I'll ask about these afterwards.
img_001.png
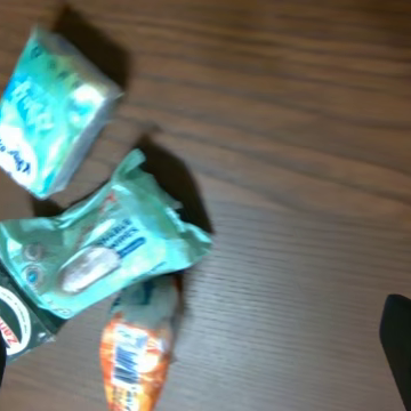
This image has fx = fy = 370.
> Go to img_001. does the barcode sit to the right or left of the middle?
left
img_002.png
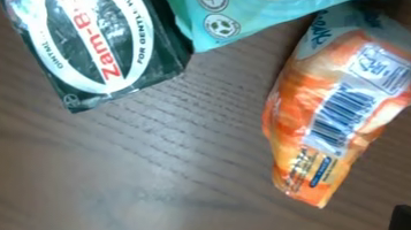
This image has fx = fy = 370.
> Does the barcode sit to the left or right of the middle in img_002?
right
